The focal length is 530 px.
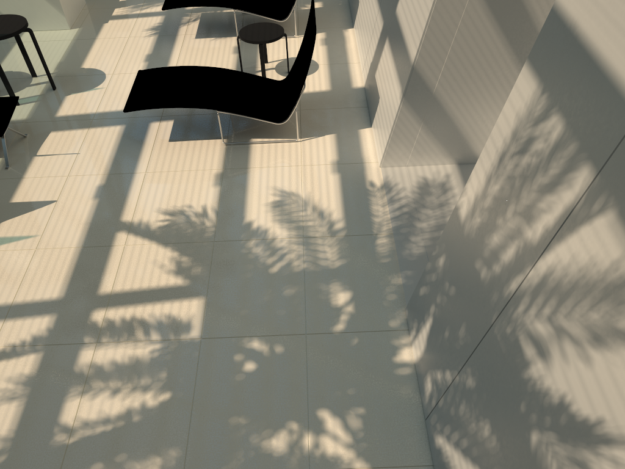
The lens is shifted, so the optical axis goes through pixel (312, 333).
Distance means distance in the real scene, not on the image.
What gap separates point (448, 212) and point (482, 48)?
1.40m

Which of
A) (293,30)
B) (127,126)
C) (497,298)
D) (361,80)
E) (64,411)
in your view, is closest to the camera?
(497,298)

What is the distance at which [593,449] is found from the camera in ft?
6.58

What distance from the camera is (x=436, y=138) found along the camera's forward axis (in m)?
5.27

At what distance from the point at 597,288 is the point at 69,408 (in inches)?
134

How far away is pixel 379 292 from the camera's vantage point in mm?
4413

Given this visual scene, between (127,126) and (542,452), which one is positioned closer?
(542,452)

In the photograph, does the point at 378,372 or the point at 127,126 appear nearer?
the point at 378,372

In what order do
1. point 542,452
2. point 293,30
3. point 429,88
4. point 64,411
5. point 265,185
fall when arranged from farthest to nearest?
point 293,30 > point 265,185 > point 429,88 > point 64,411 > point 542,452

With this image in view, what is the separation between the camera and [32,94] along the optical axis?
22.1 feet

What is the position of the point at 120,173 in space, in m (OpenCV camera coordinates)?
(-2.02, -1.69, 5.60)

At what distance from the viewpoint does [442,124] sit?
16.9ft

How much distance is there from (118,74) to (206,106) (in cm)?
231

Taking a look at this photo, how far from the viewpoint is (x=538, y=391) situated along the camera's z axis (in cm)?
238

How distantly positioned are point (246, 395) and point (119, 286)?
1621 millimetres

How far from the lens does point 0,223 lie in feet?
16.9

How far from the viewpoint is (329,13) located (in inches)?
317

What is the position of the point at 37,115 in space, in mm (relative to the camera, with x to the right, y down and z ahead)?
(-3316, -2633, 6417)

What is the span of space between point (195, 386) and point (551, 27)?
3.05 metres

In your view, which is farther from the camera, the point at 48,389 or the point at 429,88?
the point at 429,88

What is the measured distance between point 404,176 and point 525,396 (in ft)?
11.4

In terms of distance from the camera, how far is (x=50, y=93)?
676 cm

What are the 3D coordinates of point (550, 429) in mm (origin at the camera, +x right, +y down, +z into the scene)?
(1017, 407, 2271)
